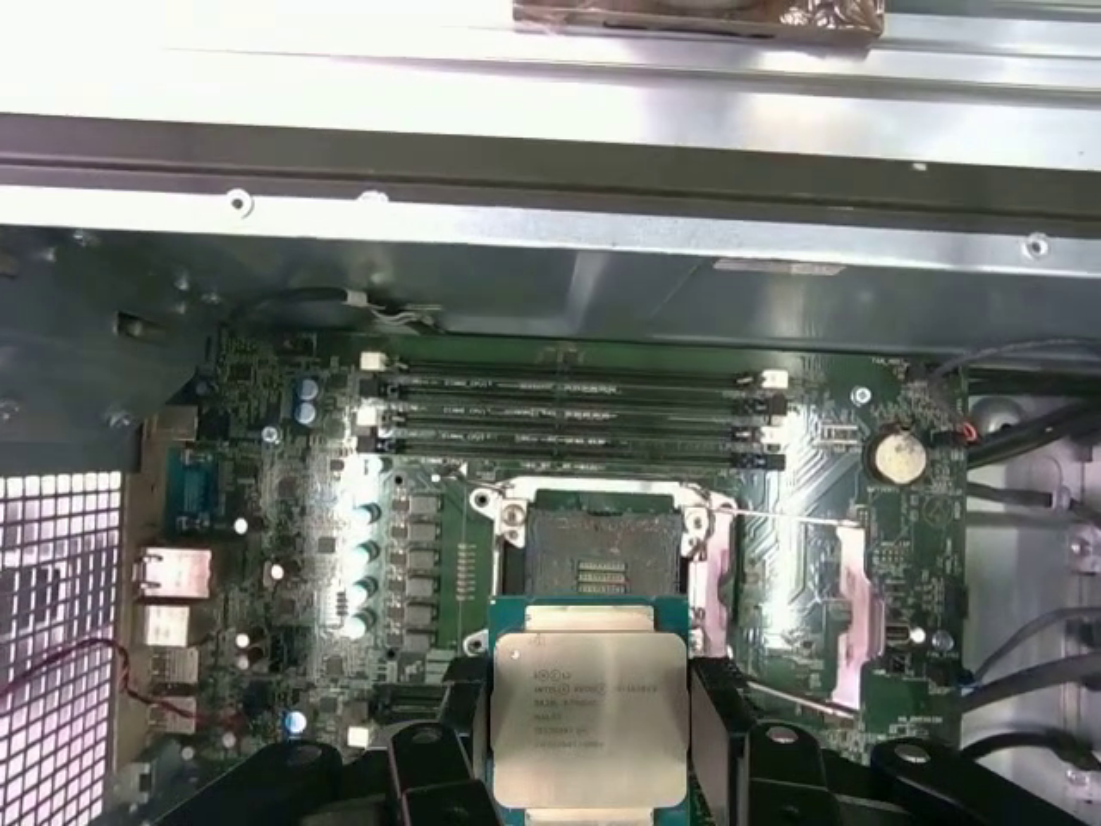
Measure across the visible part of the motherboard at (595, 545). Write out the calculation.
Physical size ~ 30.6 cm
Endpoints: (146, 549), (963, 542)
Size in the image = sqrt((963 - 146)**2 + (549 - 542)**2) = 817 px
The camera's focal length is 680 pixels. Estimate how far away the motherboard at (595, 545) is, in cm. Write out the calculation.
Distance = focal length * physical size / size in the image = 680 * 30.6 / 817 = 25.5 cm
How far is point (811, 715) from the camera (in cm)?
26.4
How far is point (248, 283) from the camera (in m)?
0.198
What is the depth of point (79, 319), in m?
0.160
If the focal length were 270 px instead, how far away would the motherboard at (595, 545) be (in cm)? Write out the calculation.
Distance = focal length * physical size / size in the image = 270 * 30.6 / 817 = 10.1 cm
